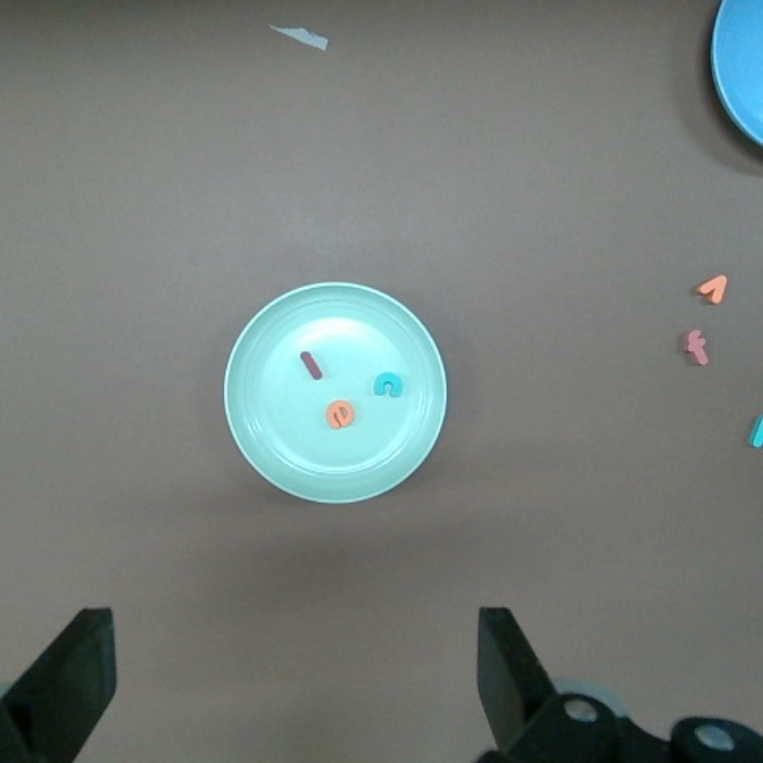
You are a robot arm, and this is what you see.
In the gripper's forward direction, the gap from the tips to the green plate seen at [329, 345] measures 40.6 centimetres.
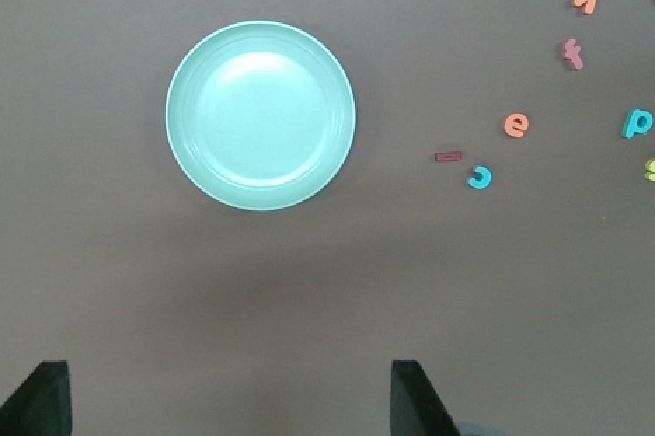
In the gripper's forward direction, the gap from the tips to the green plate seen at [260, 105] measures 42.6 centimetres.
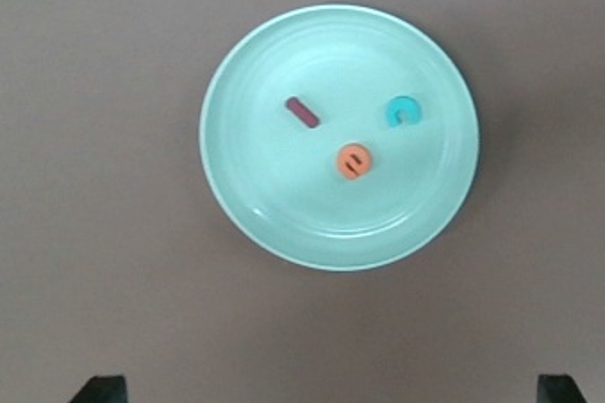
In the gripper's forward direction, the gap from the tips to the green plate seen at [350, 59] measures 34.0 centimetres.
